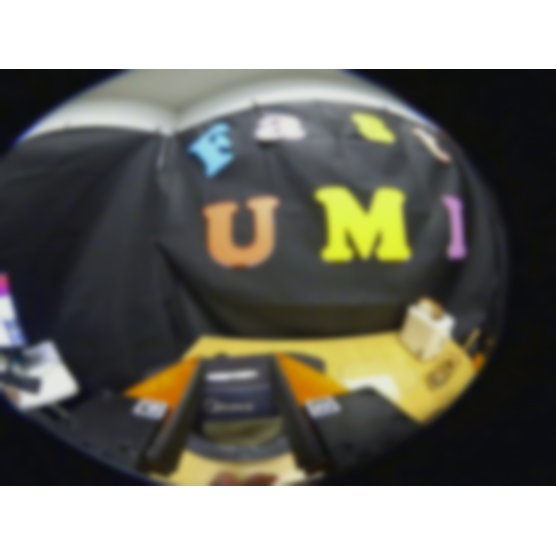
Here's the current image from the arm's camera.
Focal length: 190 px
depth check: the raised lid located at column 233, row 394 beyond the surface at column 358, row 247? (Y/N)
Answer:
N.
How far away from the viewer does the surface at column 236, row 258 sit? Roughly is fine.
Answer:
26in.
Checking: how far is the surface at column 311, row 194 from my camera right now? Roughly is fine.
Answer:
22in.
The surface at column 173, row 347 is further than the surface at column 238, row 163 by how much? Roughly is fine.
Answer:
6in.
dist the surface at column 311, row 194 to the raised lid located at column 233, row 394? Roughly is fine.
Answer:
25in.
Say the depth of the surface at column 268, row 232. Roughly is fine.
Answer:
25in.
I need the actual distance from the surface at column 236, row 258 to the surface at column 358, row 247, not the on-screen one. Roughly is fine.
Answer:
17in.
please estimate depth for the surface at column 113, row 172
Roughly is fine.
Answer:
17in.
